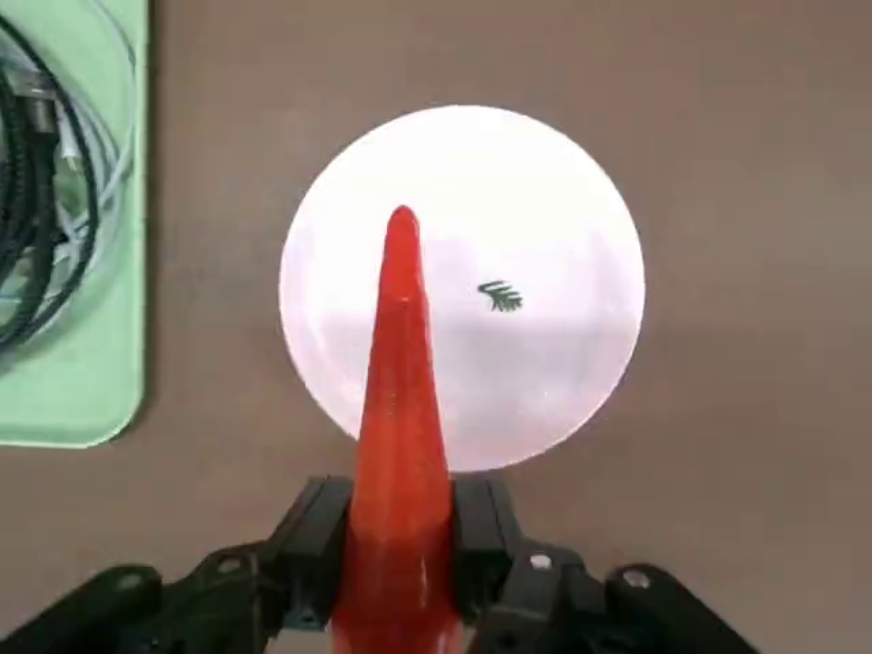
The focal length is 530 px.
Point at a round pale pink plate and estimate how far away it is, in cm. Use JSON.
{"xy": [512, 203], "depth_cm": 27.0}
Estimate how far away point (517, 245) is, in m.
0.27
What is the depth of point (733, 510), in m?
0.30
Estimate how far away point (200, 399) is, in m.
0.28
